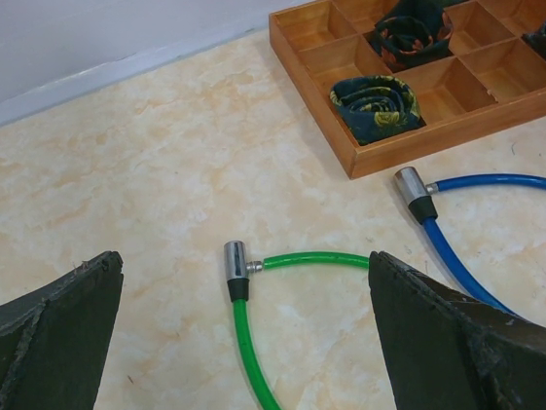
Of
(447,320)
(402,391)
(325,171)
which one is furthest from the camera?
(325,171)

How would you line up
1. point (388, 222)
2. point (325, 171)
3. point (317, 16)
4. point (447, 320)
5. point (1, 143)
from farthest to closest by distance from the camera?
1. point (317, 16)
2. point (1, 143)
3. point (325, 171)
4. point (388, 222)
5. point (447, 320)

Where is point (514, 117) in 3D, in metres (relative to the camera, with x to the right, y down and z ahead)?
(0.272, -0.099, 0.493)

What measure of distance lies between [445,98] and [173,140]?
1.114 ft

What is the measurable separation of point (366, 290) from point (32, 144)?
443 mm

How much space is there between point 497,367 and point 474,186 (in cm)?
43.2

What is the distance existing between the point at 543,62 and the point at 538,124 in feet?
0.225

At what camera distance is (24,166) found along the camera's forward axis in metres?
0.501

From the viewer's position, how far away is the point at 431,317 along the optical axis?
10.1 cm

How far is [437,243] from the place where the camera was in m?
0.417

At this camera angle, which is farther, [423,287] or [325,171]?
[325,171]

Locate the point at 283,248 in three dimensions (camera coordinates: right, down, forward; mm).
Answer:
(10, 45, 432)

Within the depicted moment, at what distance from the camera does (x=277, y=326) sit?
38.9 centimetres

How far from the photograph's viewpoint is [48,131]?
1.737 ft

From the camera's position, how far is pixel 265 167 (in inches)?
19.25

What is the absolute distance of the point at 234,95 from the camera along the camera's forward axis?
0.553 m

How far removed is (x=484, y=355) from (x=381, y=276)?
60mm

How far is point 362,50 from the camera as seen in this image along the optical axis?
0.538 m

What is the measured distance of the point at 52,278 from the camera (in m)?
0.419

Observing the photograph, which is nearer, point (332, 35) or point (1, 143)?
point (1, 143)

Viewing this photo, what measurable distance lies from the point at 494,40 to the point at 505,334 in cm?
57.9

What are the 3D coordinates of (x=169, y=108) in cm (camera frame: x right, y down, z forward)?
(-13.6, -12.6, 54.4)

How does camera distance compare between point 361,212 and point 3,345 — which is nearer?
point 3,345
